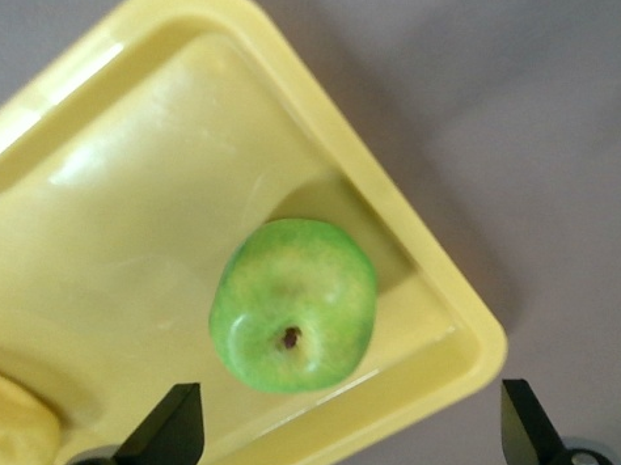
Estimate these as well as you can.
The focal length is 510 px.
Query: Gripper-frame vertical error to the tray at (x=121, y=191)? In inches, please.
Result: The gripper should go 2.2 inches up.
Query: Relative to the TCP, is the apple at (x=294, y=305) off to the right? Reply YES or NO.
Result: NO
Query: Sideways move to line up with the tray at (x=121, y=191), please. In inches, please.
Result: Approximately 4.8 inches left.
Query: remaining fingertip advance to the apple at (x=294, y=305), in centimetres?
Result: Approximately 5.3 centimetres.
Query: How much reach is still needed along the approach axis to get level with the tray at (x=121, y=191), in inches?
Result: Looks like 3.9 inches.
